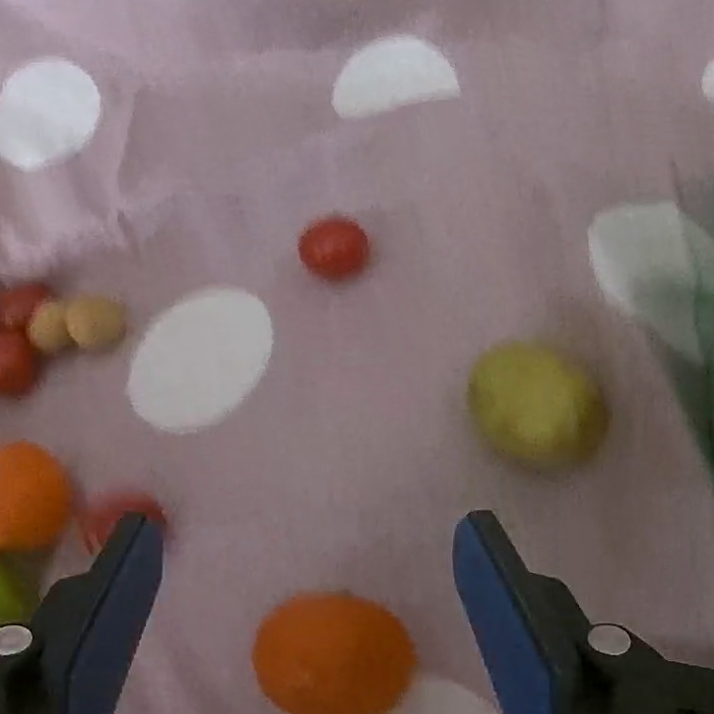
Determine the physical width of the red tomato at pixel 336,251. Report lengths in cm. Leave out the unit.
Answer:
2.7
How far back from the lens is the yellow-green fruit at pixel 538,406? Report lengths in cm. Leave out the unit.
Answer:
16.0
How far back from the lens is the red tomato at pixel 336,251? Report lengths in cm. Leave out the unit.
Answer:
24.0
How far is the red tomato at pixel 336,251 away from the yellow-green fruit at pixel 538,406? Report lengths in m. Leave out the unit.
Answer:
0.111
